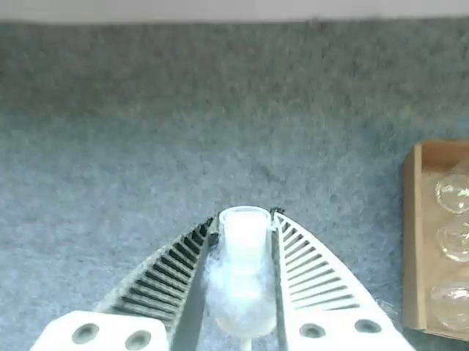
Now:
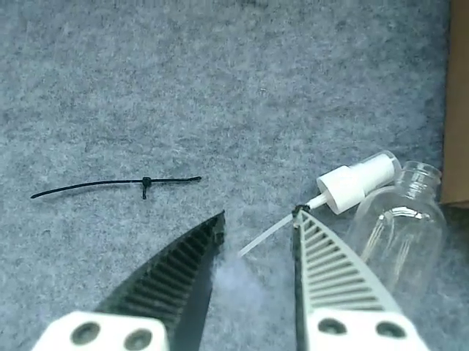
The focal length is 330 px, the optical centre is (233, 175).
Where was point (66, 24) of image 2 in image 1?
[152, 187]
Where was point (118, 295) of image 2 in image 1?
on the gripper
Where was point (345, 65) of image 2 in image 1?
[337, 225]
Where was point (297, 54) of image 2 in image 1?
[305, 216]
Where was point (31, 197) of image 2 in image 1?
hidden
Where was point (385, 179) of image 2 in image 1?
hidden
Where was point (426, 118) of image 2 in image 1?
[390, 264]
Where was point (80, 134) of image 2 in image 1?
hidden
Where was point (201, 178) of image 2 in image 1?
hidden
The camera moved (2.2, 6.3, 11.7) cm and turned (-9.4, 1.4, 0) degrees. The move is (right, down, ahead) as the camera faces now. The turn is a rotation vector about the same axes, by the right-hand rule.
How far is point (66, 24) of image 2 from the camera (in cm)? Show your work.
In image 1: (152, 187)
Lens distortion: small
Corrected for the turn = (152, 187) rotated by (9.4, -1.4, 0) degrees = (143, 133)
Disparity in y = 133 − 24 = 109 px
Pixels from centre = 133 − 175 = -42 px
Depth = (focal length × move down − pixels from centre × move ahead) / disparity = (330 × 6.3 − (-42) × 11.7) / 109 = (2079 − (-491.4)) / 109 = 2570.4 / 109 = 23.6 cm
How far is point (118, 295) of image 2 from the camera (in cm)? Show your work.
In image 1: it moves with the camera, so can't triangulate
Estimated depth ≈ 8.9 cm
